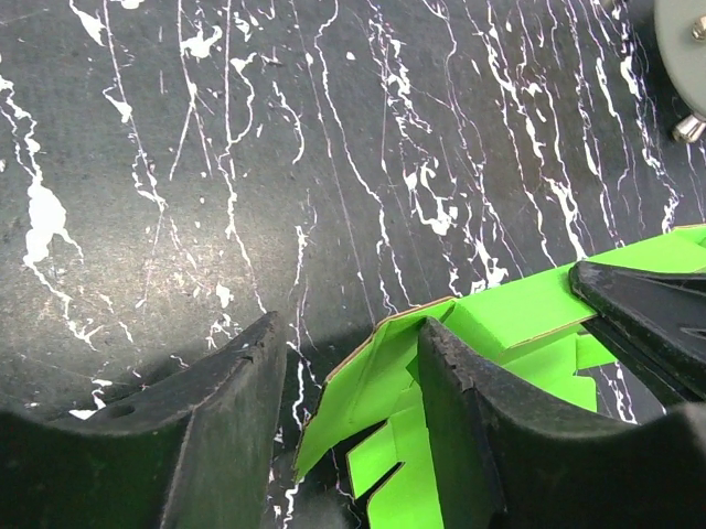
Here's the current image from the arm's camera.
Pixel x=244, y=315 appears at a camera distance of 8 inches.
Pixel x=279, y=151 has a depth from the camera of 9 inches.
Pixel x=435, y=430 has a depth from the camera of 5 inches.
